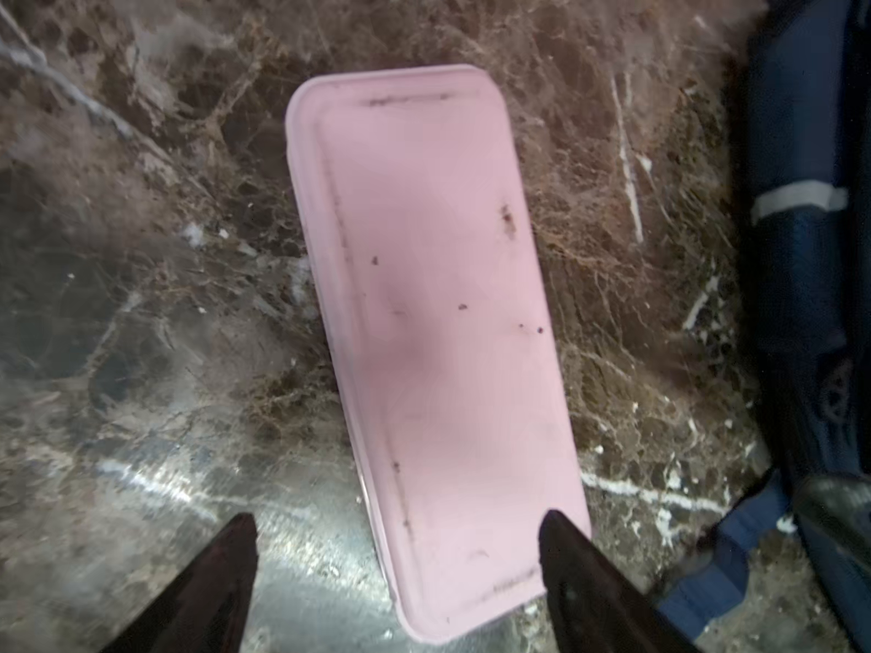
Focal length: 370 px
hand move to the pink pencil case at 436,344 (m): right by 0.015, up by 0.018, forward by 0.058
